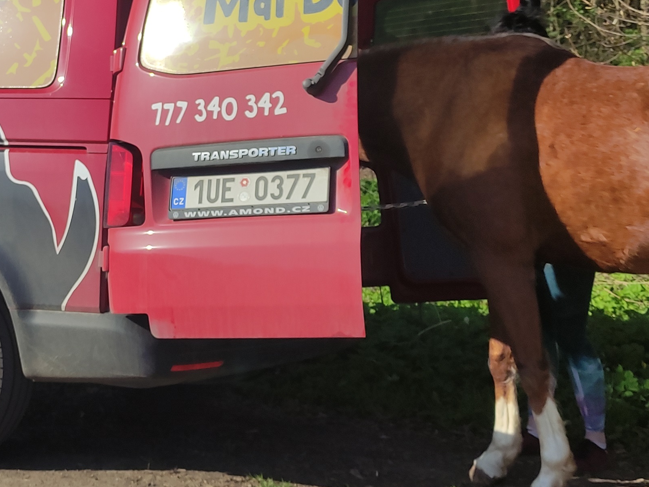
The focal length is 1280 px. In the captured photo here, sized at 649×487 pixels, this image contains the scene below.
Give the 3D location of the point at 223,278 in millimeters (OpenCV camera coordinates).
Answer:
(-340, 116, 4275)

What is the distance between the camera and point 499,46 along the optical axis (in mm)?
4779

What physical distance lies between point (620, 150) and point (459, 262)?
0.97 meters

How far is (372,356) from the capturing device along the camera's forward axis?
245 inches

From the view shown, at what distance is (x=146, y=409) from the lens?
19.6 feet

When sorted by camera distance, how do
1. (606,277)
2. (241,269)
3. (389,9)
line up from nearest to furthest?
(241,269) < (389,9) < (606,277)

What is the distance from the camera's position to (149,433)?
5527mm

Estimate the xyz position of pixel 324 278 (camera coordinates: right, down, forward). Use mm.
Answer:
(-2, 112, 4128)

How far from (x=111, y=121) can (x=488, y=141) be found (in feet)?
4.44

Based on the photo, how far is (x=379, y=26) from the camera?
537cm

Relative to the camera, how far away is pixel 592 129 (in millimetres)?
4510

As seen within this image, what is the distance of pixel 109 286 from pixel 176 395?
1880 mm

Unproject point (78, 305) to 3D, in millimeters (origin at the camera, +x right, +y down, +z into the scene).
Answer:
(-876, 220, 4503)

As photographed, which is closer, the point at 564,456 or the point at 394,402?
the point at 564,456

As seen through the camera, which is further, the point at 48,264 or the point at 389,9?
the point at 389,9

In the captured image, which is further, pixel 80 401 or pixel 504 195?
pixel 80 401

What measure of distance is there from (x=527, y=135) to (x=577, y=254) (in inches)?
18.2

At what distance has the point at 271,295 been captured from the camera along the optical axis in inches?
166

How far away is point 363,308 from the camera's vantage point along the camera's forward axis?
4.74 meters

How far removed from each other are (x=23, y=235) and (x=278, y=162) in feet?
3.41

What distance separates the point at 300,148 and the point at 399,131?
0.81 m

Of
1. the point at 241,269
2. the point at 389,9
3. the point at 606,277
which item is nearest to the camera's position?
the point at 241,269

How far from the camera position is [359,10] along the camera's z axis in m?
5.17
